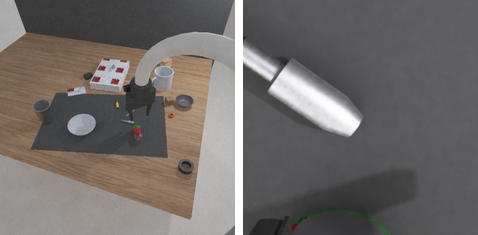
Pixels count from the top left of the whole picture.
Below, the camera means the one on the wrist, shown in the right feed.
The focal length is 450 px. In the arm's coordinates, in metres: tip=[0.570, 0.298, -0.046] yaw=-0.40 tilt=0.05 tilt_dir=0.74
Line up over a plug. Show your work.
Plug: pixel (286, 80)
Where the gripper would land: (422, 152)
Offset right in the image ≈ -0.036 m
Offset up in the image ≈ 0.029 m
Image right, in the arm's axes = (cos(yaw), sin(yaw)) = (cos(-0.40), sin(-0.40)) = (0.921, -0.389)
Image up, in the arm's axes = (-sin(yaw), cos(yaw)) = (0.389, 0.921)
Move = offset right * image right + offset up * image up = -0.036 * (0.921, -0.389) + 0.029 * (0.389, 0.921) = (-0.022, 0.041) m
New position = tip + move = (0.570, 0.298) + (-0.022, 0.041) = (0.548, 0.339) m
Length of the move = sqrt((-0.022)^2 + 0.041^2) = 0.047 m
Lined up to begin with (within 0.02 m)? 0.047 >= 0.02, so no
